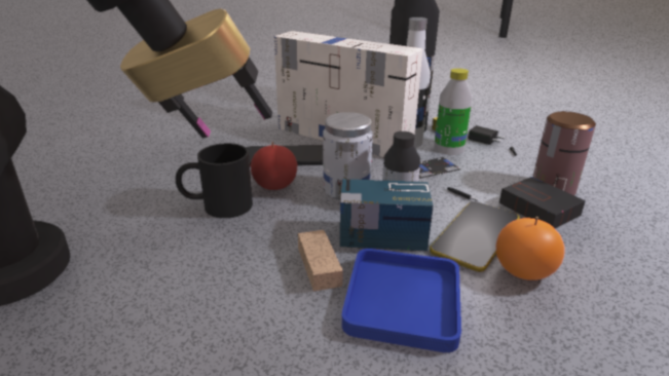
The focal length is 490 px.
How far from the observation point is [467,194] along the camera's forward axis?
2.521 feet

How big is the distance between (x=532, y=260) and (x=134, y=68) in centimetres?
48.7

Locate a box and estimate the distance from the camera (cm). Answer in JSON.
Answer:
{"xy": [542, 201], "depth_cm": 71.4}

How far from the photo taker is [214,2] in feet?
8.27

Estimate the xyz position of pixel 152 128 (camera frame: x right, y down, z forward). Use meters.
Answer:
(-0.386, -0.126, 1.012)

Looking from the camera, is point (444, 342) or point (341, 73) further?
point (341, 73)

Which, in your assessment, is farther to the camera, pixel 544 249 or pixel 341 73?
pixel 341 73

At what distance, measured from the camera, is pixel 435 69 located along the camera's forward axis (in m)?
1.41

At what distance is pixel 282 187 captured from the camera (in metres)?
0.77

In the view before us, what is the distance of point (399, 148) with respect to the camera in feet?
2.28

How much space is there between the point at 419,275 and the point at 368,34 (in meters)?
1.39

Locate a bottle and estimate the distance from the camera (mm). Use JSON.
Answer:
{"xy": [453, 114], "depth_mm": 872}

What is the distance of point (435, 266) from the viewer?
0.61 m

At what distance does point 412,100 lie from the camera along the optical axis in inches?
33.65

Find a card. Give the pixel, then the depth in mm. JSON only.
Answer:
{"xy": [436, 167], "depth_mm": 862}

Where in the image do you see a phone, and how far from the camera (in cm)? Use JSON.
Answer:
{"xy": [473, 235], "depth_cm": 67.0}

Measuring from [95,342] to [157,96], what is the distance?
0.27 m

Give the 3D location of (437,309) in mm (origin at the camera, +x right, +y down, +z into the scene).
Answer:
(114, 135, 552)

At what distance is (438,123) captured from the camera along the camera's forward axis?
90.1 centimetres

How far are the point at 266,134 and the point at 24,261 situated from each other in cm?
52.7

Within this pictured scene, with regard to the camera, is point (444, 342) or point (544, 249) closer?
point (444, 342)
